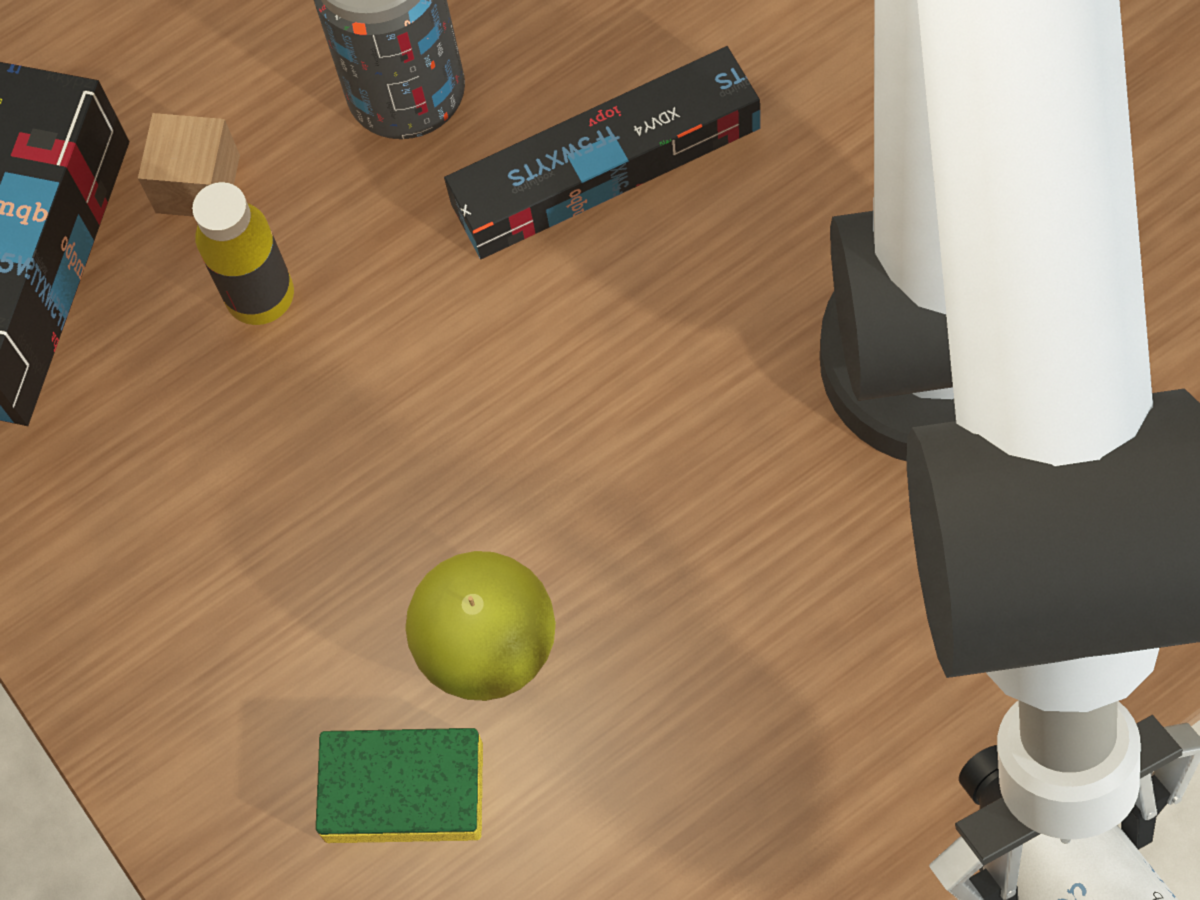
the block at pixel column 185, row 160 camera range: 1.43 metres
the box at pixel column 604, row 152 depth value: 1.42 metres
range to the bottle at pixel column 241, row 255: 1.36 metres
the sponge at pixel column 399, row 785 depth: 1.30 metres
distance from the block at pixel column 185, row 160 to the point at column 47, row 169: 0.08 metres
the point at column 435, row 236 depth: 1.45 metres
